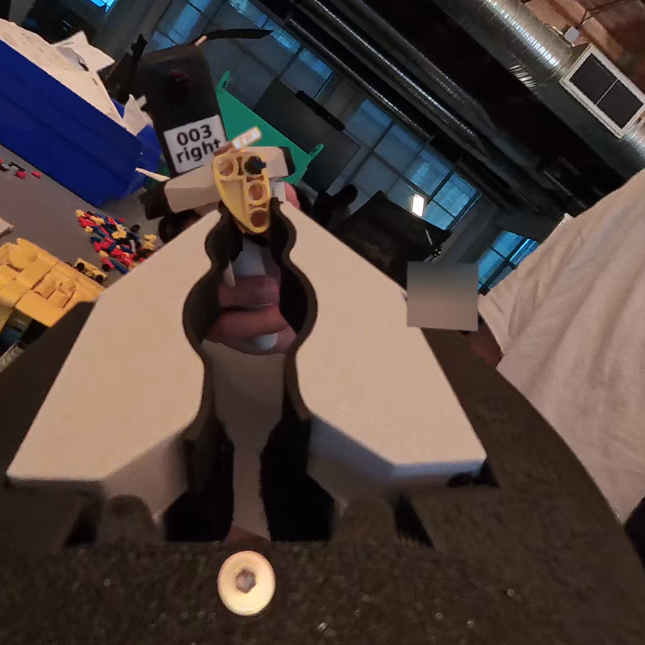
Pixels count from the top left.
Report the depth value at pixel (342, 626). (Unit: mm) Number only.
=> 52
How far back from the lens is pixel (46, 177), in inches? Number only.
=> 19.8
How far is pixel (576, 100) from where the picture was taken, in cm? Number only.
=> 365.2
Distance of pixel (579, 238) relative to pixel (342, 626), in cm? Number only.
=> 46.1
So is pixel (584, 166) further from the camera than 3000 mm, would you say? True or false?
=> true
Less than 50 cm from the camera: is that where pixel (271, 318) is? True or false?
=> true
